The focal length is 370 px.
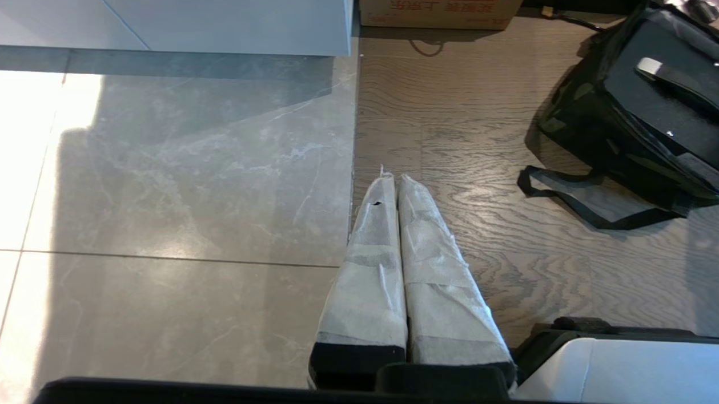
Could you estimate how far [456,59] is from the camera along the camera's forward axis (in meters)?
0.738

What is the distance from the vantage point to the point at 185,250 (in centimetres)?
66.2

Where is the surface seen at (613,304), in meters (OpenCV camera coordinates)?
(0.451, 0.181, 0.627)

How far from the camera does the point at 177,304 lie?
0.641 metres

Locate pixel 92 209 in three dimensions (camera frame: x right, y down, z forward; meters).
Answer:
(-0.503, 0.014, 0.688)

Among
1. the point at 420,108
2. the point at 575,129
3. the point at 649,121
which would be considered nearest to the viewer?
the point at 649,121

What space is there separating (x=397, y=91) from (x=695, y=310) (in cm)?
66.5

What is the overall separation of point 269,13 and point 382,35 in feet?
0.972

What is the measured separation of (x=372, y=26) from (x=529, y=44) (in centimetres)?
32.6

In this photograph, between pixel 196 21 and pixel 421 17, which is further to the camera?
pixel 421 17

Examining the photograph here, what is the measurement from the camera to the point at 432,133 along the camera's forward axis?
0.705 meters

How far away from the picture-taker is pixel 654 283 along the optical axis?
63.3 centimetres

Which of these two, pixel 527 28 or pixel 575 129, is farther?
pixel 527 28

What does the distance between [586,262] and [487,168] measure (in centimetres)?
24.3

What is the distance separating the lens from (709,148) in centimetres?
52.3

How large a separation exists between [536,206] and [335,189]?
37.5cm

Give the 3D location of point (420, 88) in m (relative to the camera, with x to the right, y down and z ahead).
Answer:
(0.126, -0.228, 0.726)

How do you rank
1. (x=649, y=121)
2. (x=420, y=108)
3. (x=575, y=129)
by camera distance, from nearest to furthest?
(x=649, y=121)
(x=575, y=129)
(x=420, y=108)

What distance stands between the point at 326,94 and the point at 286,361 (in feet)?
1.653

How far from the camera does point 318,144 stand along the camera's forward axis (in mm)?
705

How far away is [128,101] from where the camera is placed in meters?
0.738

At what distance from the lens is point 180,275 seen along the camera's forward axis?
25.69 inches
